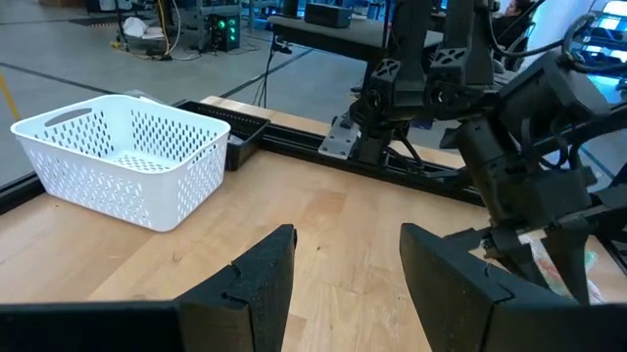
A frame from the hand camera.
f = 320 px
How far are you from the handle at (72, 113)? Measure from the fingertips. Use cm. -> roughly 42.5 centimetres
